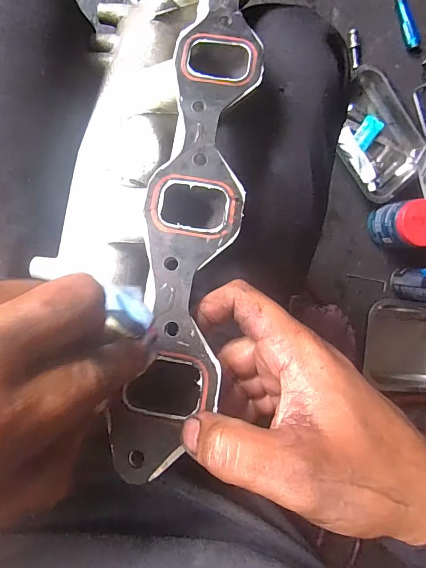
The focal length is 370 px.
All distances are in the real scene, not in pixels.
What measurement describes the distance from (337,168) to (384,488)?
69.3 cm

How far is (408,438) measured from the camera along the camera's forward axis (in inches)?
7.77

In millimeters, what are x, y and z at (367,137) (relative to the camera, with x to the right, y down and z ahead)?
(322, -311, 776)

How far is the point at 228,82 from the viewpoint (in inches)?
9.25

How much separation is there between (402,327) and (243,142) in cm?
76.2

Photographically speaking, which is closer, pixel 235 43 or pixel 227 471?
pixel 227 471

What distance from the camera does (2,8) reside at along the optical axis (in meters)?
0.223

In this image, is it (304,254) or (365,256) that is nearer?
(304,254)

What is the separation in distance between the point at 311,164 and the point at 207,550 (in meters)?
0.266

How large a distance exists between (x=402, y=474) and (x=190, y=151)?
20.2 cm

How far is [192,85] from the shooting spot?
23.3cm

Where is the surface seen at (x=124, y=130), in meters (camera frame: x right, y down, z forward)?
(-0.071, -0.123, 0.277)

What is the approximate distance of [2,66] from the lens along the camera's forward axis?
0.232 m

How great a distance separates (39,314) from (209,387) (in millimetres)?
110

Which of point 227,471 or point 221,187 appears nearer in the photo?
point 227,471

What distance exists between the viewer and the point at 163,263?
0.708 ft

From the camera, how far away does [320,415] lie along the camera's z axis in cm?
18.7

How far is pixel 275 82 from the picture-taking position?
0.879 ft

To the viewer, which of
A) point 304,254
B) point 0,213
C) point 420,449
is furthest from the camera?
point 304,254

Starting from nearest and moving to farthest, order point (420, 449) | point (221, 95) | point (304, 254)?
point (420, 449), point (221, 95), point (304, 254)

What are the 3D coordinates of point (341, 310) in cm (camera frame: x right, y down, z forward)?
(27.2, 5.1, 82.7)

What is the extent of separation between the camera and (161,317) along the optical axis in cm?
21.1

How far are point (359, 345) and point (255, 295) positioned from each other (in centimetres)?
70.0
